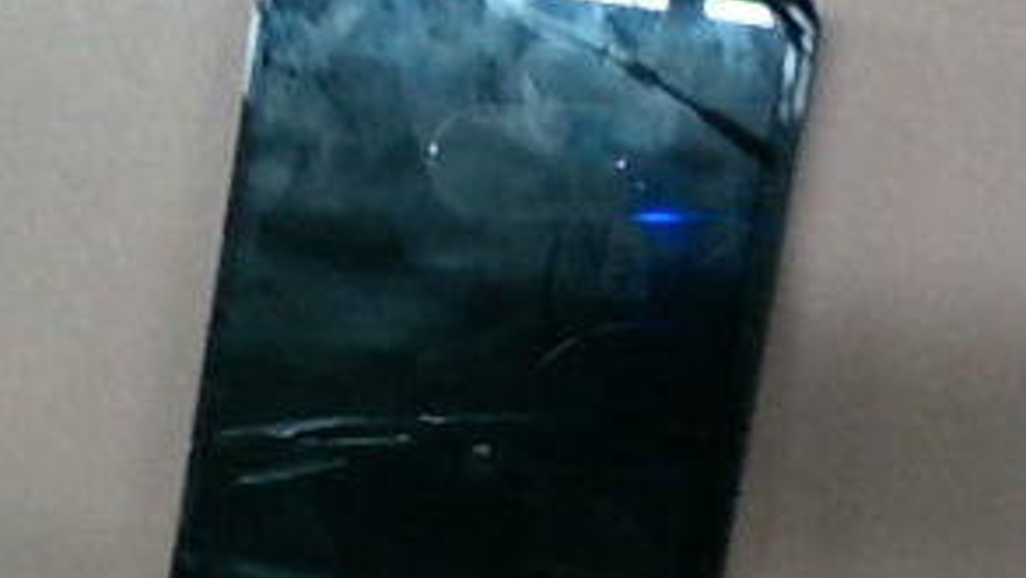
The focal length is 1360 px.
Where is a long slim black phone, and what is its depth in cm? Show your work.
Location: (467, 464)
Opposite edges: (191, 466), (721, 546)
Apparent size = √((721 - 191)² + (546 - 466)²) = 536 px
Physical size ≈ 7.3 cm
Depth = focal length × physical size / apparent size = 1360 × 7.3 / 536 = 18.5 cm
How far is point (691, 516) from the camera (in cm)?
18.0
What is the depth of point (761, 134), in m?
0.177
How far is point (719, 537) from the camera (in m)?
0.180
